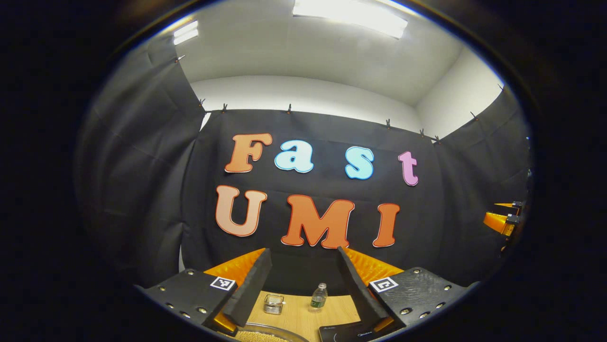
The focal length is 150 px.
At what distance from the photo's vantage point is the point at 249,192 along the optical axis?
2.452 ft

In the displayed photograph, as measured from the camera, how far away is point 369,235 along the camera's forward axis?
670 mm

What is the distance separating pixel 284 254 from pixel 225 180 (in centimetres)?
56.6

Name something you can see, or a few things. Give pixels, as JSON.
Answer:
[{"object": "tabletop", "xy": [303, 310]}, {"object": "pot", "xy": [266, 333]}]

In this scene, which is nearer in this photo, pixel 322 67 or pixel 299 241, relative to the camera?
pixel 299 241

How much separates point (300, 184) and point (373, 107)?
1.618 m

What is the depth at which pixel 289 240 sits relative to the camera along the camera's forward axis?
66.2 cm

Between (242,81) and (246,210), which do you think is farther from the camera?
(242,81)

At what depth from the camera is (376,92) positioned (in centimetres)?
177.3

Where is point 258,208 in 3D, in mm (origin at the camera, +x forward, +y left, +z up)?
(714, 225, -207)

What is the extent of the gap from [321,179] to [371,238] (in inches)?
17.87

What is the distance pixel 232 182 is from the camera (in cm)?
78.2

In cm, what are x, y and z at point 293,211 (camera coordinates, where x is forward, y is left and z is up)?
(71.0, 4.9, -21.4)

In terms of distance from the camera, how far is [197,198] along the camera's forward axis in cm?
73.7

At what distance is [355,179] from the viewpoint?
0.793 m

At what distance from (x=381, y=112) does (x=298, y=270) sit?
2.008 m

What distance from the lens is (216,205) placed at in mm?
711
